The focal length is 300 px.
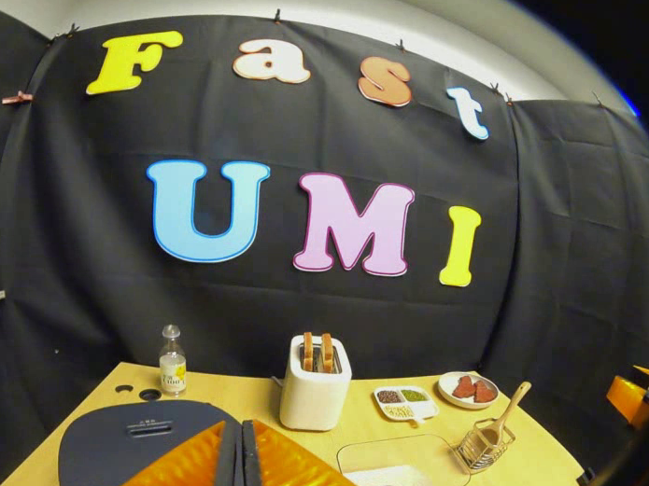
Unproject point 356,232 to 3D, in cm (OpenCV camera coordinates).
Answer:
(9.4, -3.5, 87.4)

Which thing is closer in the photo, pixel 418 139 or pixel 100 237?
pixel 100 237

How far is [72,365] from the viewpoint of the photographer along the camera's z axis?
576mm

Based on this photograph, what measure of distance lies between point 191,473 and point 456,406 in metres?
0.843

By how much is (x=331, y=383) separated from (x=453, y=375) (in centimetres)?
54.3

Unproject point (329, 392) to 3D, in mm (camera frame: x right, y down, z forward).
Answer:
(25, 317, 506)

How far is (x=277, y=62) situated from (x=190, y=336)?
99.4cm

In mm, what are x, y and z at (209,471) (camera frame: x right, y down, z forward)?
(-36, 98, 75)

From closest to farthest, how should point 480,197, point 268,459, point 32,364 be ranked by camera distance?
point 268,459
point 32,364
point 480,197

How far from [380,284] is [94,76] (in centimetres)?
120.9

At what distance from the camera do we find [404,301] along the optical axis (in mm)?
921

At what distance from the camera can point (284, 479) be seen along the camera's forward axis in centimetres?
7.6

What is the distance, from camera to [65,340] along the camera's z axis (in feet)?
1.883

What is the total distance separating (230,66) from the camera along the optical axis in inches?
30.02

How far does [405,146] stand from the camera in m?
0.909

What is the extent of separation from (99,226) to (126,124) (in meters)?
0.361

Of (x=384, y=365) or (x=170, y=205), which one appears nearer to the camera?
(x=170, y=205)

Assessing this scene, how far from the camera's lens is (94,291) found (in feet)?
2.034

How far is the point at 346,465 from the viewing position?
0.416 metres

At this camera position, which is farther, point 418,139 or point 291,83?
point 418,139

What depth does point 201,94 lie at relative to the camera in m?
0.739

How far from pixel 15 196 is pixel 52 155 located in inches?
7.61

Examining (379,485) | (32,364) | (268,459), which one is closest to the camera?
(268,459)
